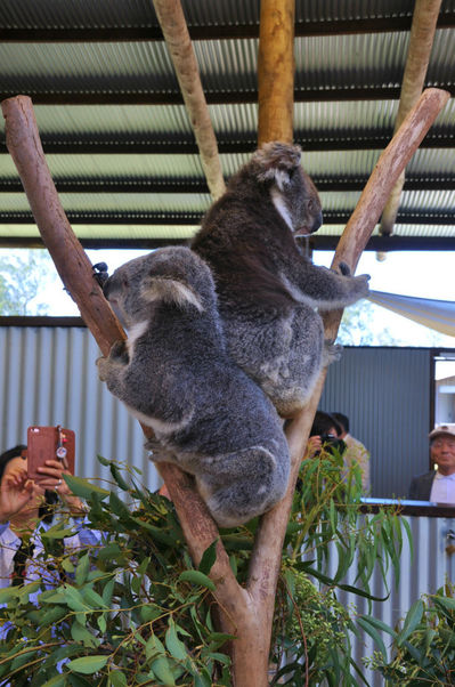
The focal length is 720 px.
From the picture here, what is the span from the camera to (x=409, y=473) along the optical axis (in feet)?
24.8

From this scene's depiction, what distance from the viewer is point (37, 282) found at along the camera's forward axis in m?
8.88

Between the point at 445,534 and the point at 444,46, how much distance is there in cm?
346

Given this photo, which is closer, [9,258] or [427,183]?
[427,183]

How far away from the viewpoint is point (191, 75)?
15.1 ft

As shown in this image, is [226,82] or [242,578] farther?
[226,82]

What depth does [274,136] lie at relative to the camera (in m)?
3.83

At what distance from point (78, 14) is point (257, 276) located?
3.72 meters

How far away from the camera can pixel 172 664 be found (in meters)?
1.31

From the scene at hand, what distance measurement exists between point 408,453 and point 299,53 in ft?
13.9

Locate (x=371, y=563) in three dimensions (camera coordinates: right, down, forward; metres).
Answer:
(0.37, 0.57, 1.87)

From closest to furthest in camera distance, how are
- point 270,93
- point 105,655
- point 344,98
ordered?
point 105,655
point 270,93
point 344,98

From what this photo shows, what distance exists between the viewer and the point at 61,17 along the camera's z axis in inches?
190

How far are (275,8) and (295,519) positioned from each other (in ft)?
10.1

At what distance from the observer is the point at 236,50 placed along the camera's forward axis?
16.5 feet

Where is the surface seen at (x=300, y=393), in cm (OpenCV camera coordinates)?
(18, 12, 180)

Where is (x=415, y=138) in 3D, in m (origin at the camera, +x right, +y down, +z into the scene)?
(0.55, -0.60, 2.13)

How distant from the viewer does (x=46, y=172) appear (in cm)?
165

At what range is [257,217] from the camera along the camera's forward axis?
6.58ft

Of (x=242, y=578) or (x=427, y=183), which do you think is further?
(x=427, y=183)

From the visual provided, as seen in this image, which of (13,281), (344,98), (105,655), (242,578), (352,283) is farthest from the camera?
(13,281)

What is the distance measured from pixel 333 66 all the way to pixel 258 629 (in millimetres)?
4598

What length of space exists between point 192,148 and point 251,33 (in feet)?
4.87
